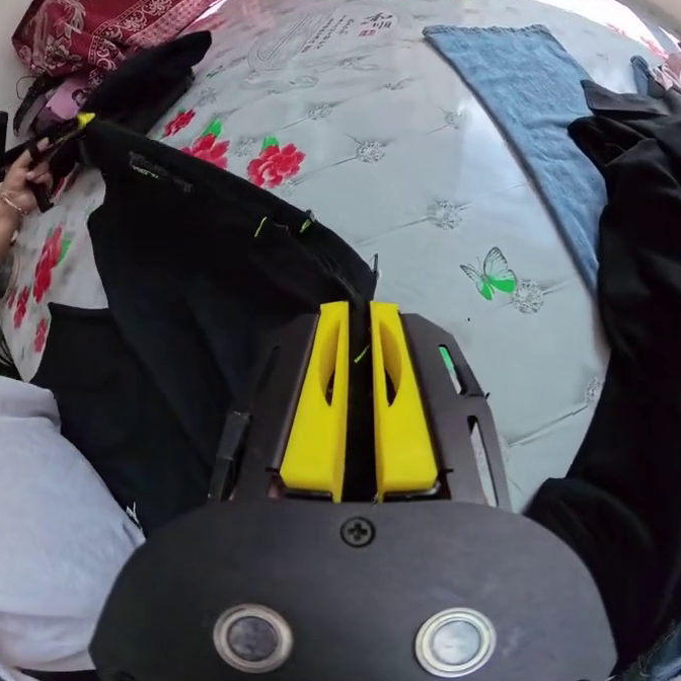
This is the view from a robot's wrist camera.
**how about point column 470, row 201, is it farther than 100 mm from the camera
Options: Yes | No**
Yes

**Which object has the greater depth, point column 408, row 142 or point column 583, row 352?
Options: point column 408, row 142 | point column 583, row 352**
point column 408, row 142

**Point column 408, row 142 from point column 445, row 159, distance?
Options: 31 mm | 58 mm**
58 mm

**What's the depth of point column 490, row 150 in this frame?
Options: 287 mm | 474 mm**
287 mm

